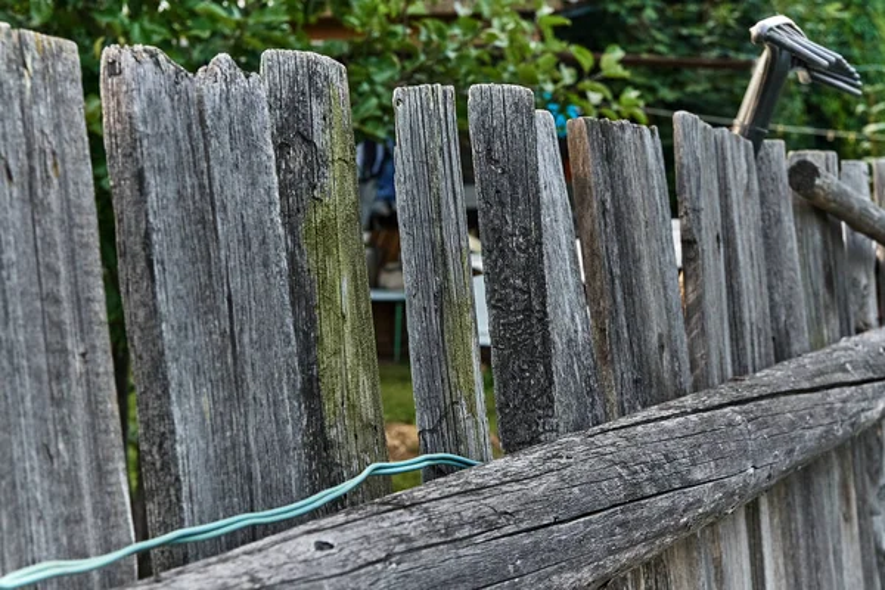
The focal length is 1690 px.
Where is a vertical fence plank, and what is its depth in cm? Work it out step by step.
Pixel: (204, 295)
Edges: (160, 52), (235, 543)
Apparent size = √((235 − 160)² + (543 − 52)²) = 497 px
Real size ≈ 48.0 cm
Distance from the camera = focal length × real size / apparent size = 1690 × 48.0 / 497 = 163.2 cm
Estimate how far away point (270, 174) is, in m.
1.695
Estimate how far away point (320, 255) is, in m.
1.773
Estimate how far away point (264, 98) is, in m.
1.691
